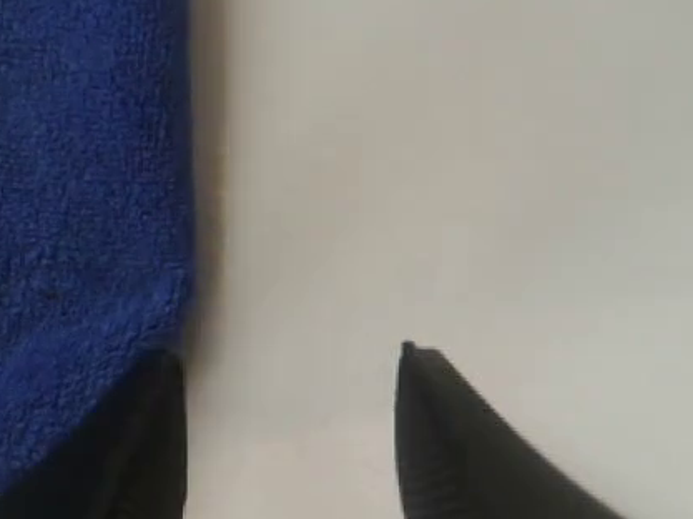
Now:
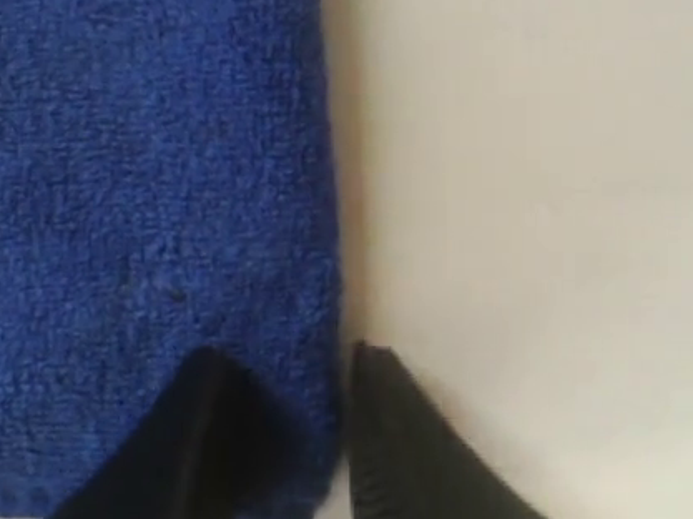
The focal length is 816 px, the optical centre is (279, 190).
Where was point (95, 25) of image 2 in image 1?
out of view
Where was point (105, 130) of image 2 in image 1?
out of view
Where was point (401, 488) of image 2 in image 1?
on the gripper
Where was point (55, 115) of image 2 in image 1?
out of view
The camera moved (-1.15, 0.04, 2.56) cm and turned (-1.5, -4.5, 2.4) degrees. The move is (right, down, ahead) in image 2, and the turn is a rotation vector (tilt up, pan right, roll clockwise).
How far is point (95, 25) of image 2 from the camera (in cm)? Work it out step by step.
In image 1: out of view, so can't triangulate
Estimated depth ≈ 12.9 cm
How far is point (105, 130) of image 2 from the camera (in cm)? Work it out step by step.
In image 1: out of view, so can't triangulate
Estimated depth ≈ 12.8 cm
